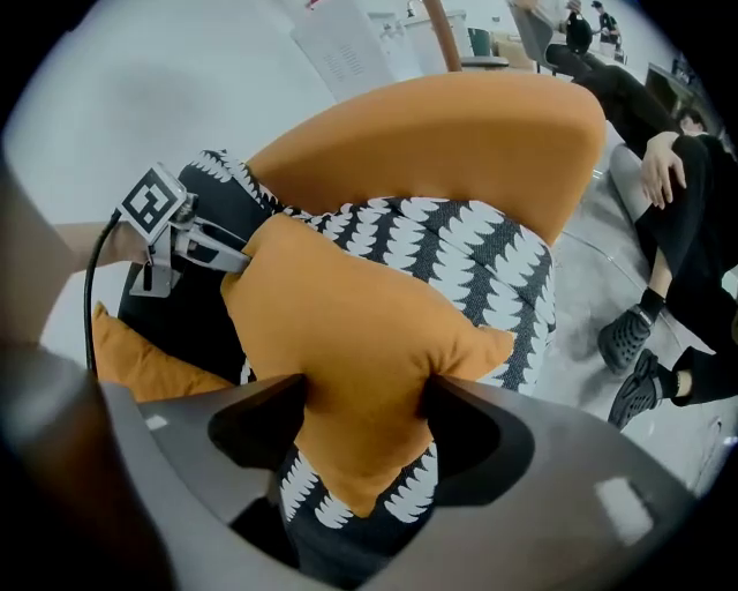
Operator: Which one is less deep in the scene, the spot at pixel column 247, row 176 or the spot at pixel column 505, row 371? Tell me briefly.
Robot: The spot at pixel column 505, row 371 sits closer.
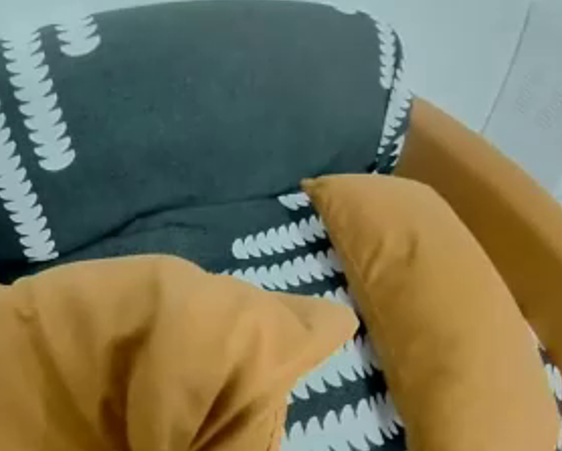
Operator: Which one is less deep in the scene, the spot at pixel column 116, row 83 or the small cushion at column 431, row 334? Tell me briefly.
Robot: The small cushion at column 431, row 334 sits closer.
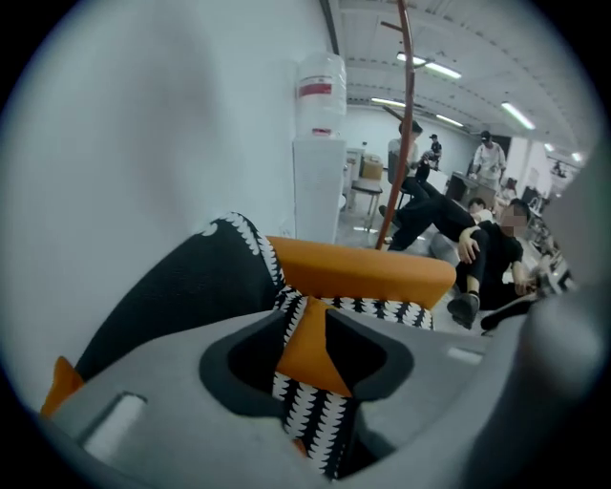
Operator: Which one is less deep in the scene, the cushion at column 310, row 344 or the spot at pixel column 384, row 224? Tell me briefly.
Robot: The cushion at column 310, row 344 sits closer.
